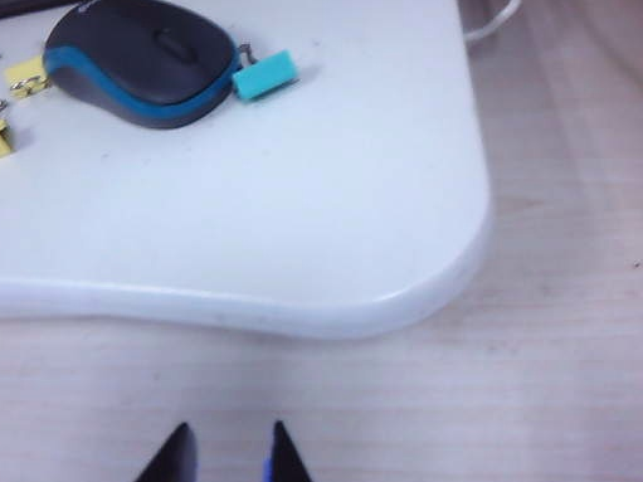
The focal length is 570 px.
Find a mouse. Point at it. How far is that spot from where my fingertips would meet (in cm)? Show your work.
Where the fingertips would meet: at (235, 429), depth ≈ 9.6 cm
Mouse: at (144, 58), depth ≈ 23.4 cm
Forward = object depth - fingertip depth = 23.4 - 9.6 = 13.8 cm
Right of the fingertips ≈ -5.0 cm
Down from the fingertips ≈ -9.8 cm
Total distance = sqrt(forward^2 + right^2 + down^2) = sqrt(13.8^2 + (-5.0)^2 + (-9.8)^2) = 17.6 cm
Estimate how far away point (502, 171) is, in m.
0.266
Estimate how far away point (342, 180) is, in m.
0.200
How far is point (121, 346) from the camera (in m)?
0.240
